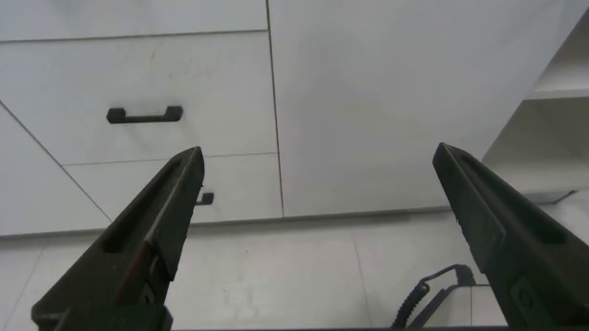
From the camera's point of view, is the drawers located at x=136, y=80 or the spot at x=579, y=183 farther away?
spot at x=579, y=183
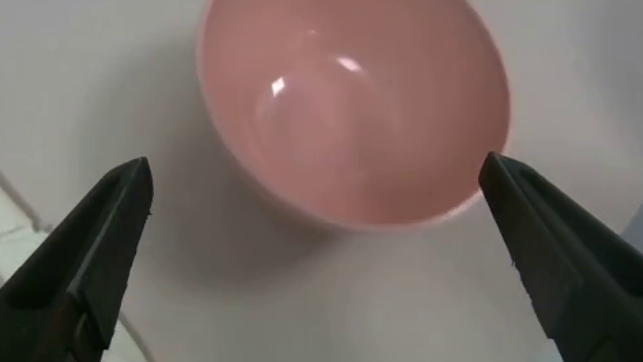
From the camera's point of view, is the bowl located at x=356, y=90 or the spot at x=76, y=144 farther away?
bowl located at x=356, y=90
